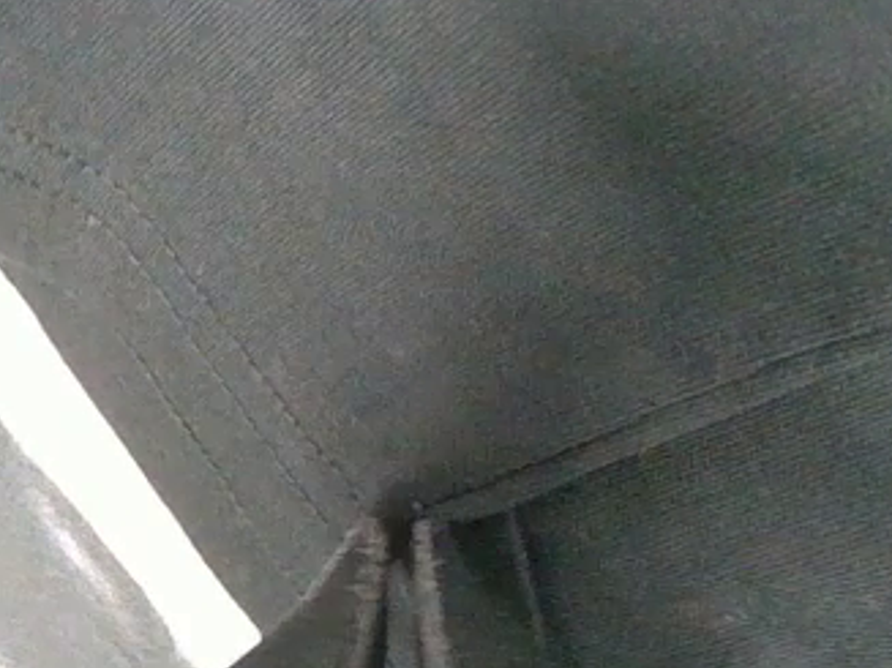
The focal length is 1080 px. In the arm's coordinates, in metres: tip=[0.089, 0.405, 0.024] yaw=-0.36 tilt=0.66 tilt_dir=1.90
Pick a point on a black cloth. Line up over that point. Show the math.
Black cloth: at (721, 156)
Spot straight below the gripper: (420, 525)
Offset right in the image ≈ 0.037 m
Offset up in the image ≈ 0.055 m
Image right, in the arm's axes = (cos(yaw), sin(yaw)) = (cos(-0.36), sin(-0.36)) = (0.936, -0.352)
Image up, in the arm's axes = (-sin(yaw), cos(yaw)) = (0.352, 0.936)
Move = offset right · image right + offset up · image up = 0.037 · (0.936, -0.352) + 0.055 · (0.352, 0.936) = (0.054, 0.038) m
New position = tip + move = (0.089, 0.405) + (0.054, 0.038) = (0.143, 0.443) m
Length of the move = √(0.054² + 0.038²) = 0.066 m
Lined up before moving (within 0.02 m)? 0.066 ≥ 0.02, so no
